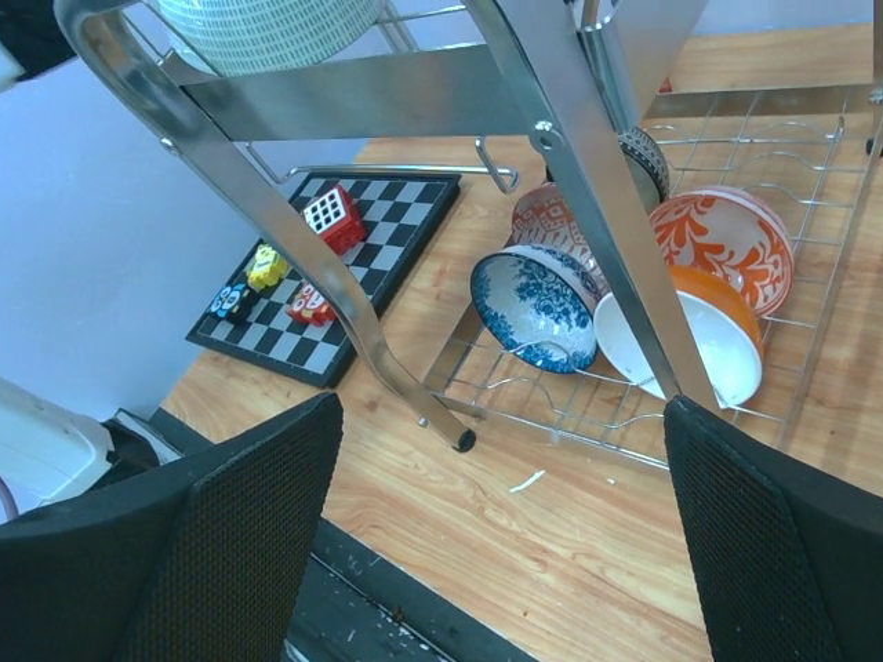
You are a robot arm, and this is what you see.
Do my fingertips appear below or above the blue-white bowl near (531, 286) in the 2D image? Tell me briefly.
In the 2D image, the fingertips are below the blue-white bowl near (531, 286).
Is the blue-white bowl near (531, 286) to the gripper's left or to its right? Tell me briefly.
right
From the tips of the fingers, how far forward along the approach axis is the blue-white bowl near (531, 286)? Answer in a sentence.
That'd be 27.6 centimetres.
